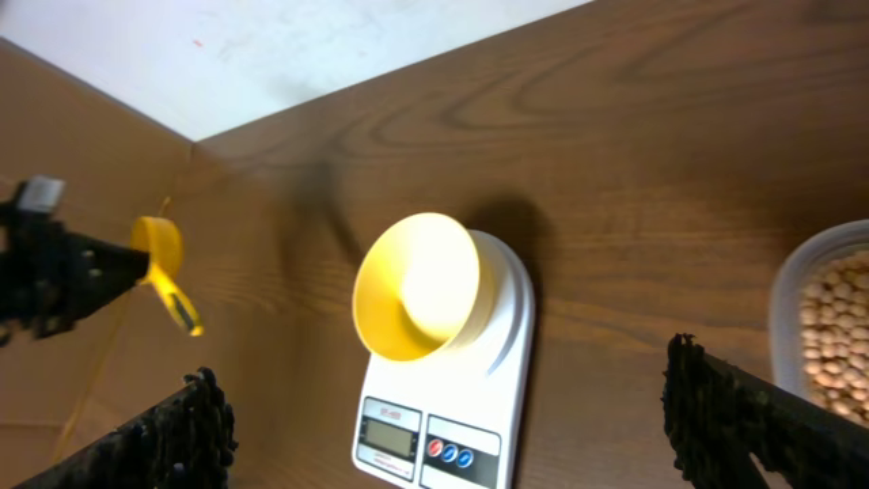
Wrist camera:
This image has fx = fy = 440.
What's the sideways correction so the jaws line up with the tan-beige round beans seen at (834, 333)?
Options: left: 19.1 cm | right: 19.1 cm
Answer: right: 19.1 cm
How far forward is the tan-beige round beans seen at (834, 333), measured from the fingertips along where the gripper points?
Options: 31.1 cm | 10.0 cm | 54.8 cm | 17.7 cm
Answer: 10.0 cm
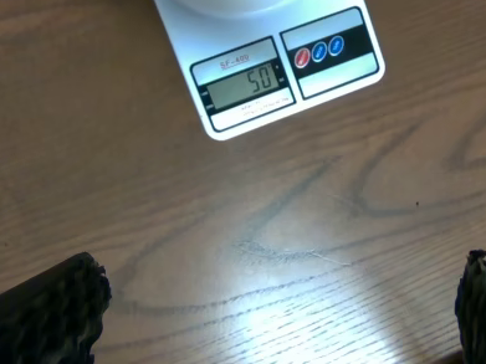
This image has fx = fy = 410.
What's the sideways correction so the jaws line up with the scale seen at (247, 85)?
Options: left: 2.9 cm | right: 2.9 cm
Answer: left: 2.9 cm
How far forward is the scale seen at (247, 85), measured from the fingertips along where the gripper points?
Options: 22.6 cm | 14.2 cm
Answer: 22.6 cm
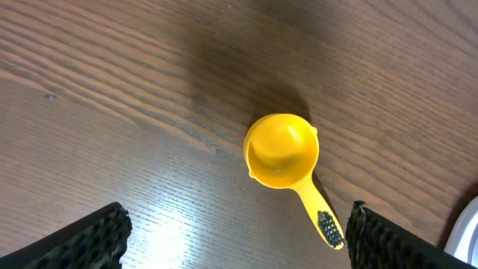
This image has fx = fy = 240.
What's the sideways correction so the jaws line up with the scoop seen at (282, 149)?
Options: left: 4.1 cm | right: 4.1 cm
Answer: right: 4.1 cm
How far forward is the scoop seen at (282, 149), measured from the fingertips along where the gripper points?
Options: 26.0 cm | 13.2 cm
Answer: 13.2 cm
